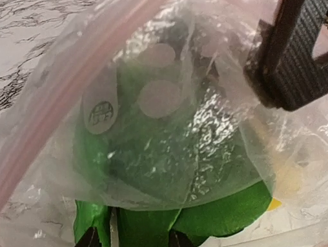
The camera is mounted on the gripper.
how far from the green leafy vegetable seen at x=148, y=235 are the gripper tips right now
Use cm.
2.8
